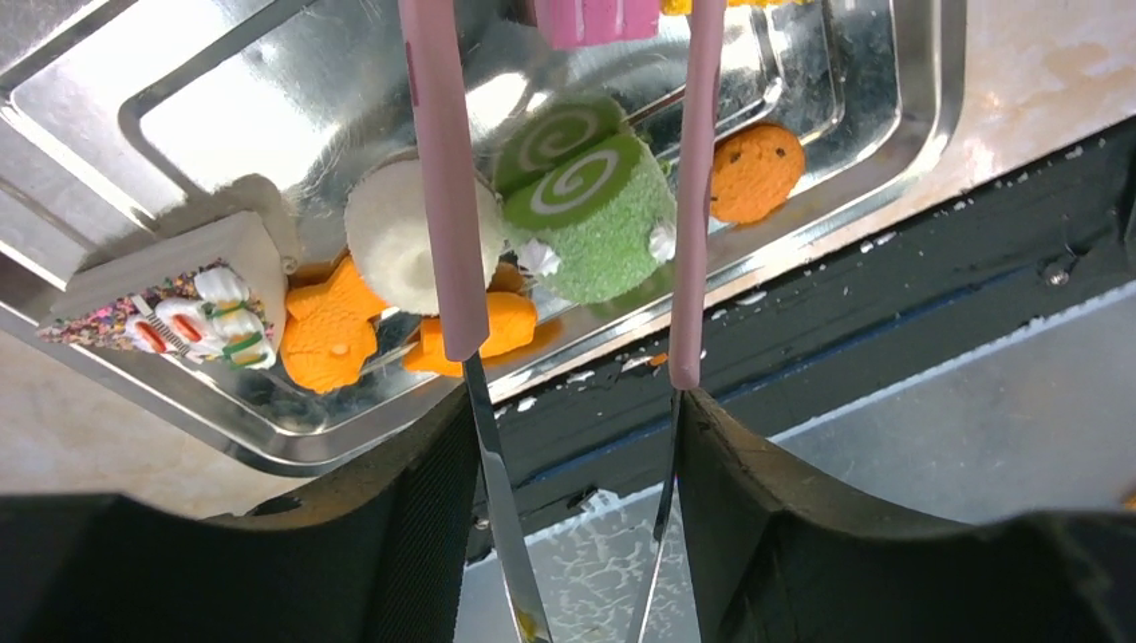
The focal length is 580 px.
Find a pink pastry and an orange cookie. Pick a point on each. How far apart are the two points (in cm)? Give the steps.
Pink pastry: at (586, 26), depth ~ 16.0 cm
Orange cookie: at (758, 157), depth ~ 22.2 cm
Gap across the image ~ 7.0 cm
Depth gap = 22.2 - 16.0 = 6.2 cm
Straight-line distance = sqrt(gap across the image**2 + depth gap**2) = sqrt(7.0**2 + 6.2**2) = 9.4 cm
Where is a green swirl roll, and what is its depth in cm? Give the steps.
Position in the image: (590, 217)
Opposite edges: (525, 267), (667, 186)
Apparent size = sqrt((667 - 525)**2 + (267 - 186)**2) = 163 px
Actual size ~ 5.5 cm
Depth = focal length * actual size / apparent size = 580 * 5.5 / 163 = 19.6 cm
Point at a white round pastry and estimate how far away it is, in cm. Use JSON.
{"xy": [385, 215], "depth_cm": 19.2}
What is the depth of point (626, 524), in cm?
39.3
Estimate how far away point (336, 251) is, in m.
0.223
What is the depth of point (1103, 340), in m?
0.364
